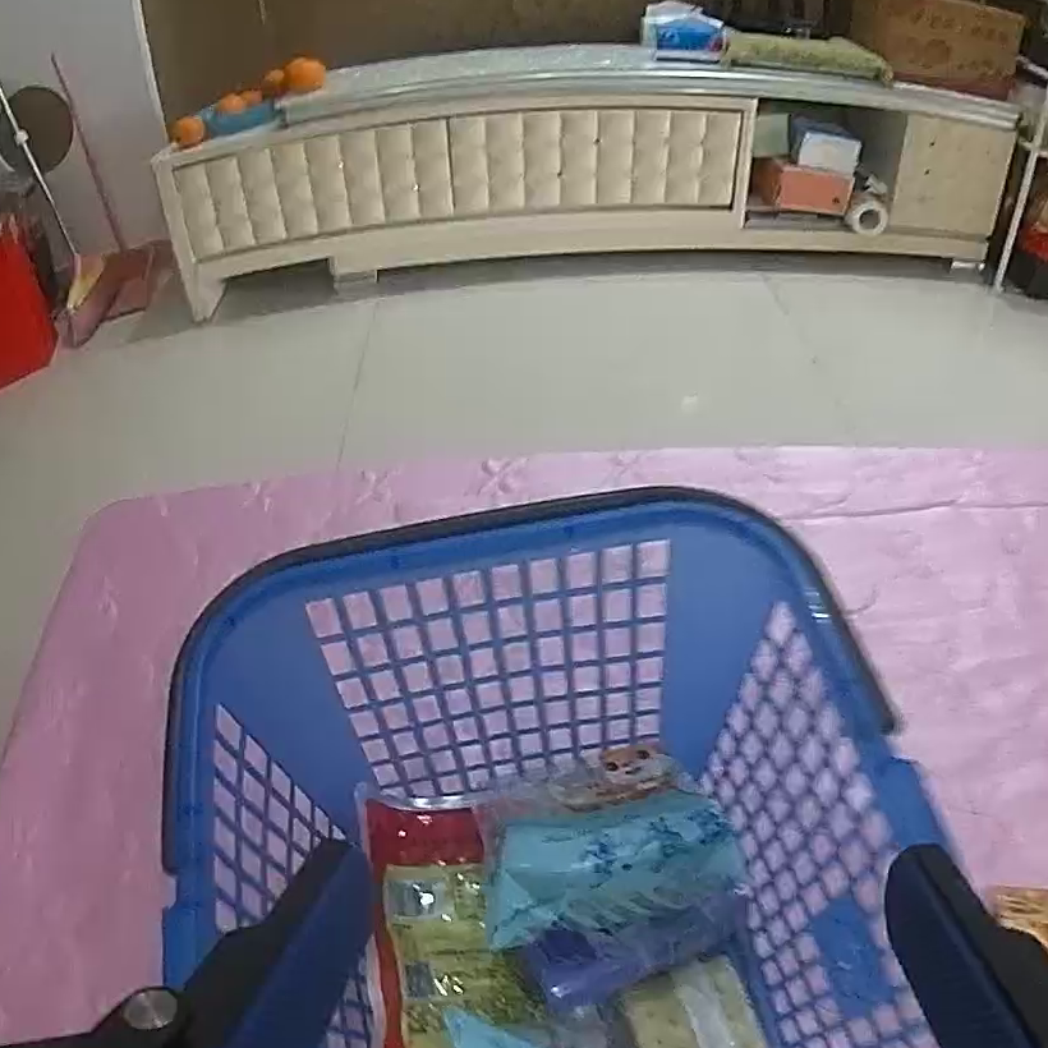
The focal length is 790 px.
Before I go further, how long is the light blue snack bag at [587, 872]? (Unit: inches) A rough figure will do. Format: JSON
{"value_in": 3}

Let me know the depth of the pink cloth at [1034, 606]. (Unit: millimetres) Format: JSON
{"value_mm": 366}

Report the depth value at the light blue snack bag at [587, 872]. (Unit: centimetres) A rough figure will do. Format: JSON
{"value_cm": 22}

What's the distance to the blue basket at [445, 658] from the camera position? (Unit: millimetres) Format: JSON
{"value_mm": 241}

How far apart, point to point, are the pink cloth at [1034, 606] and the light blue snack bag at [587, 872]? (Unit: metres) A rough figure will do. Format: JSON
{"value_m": 0.28}

